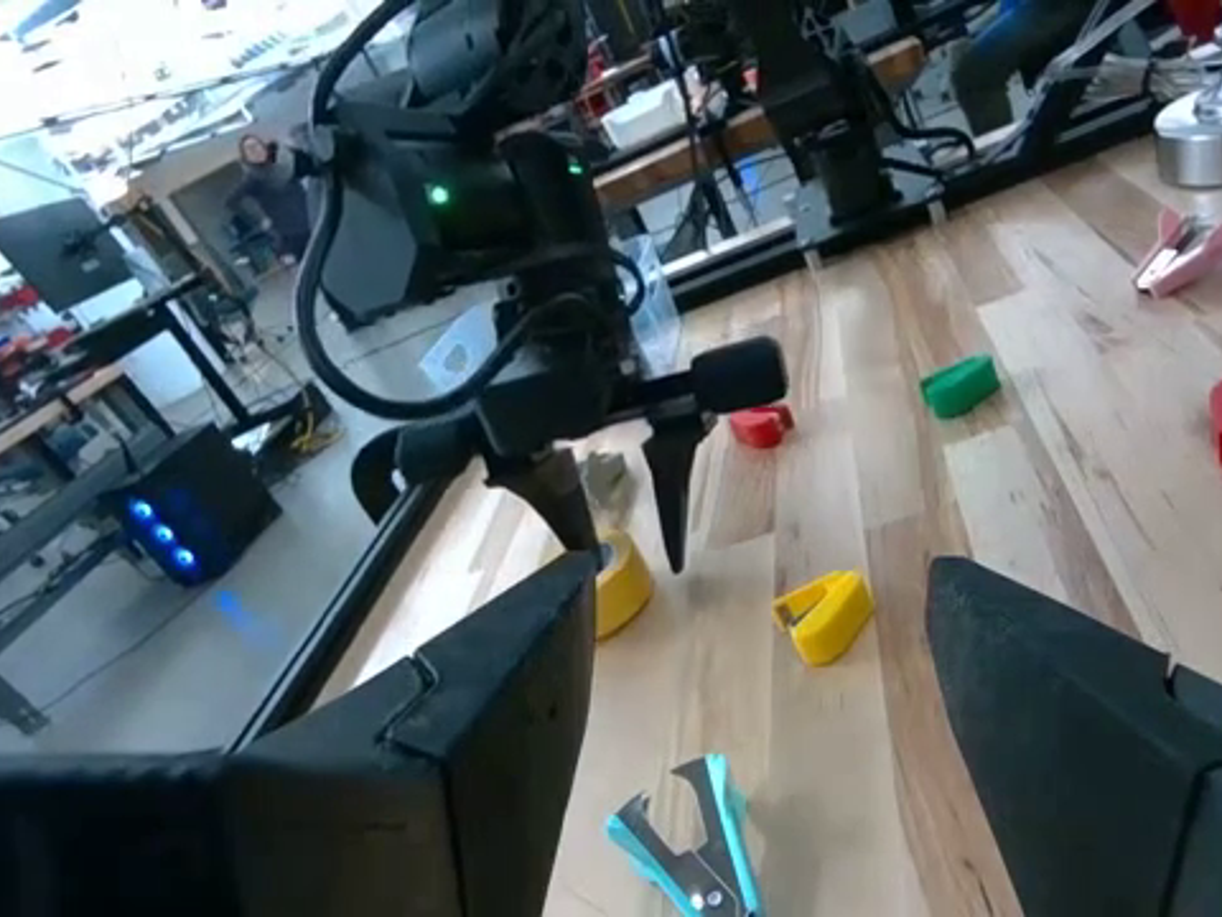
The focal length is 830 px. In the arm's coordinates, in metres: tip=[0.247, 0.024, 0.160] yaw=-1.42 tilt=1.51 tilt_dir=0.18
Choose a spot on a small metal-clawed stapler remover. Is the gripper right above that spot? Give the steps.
Small metal-clawed stapler remover: pixel (703, 877)
Going straight down, the gripper lands: below the picture
Error right in the picture ≈ -0.070 m
Error up in the picture ≈ 0.088 m
Picture right, in the arm's axes = (cos(yaw), sin(yaw)) = (cos(-1.42), sin(-1.42)) = (0.150, -0.989)
Picture up, in the arm's axes = (-sin(yaw), cos(yaw)) = (0.989, 0.150)
Move = error right × picture right + error up × picture up = -0.070 × (0.150, -0.989) + 0.088 × (0.989, 0.150) = (0.077, 0.082) m
Goal = tip + move = (0.247, 0.024) + (0.077, 0.082) = (0.324, 0.106) m
Length of the move = √(0.077² + 0.082²) = 0.112 m
Lined up (within 0.02 m)? 0.112 ≥ 0.02, so no
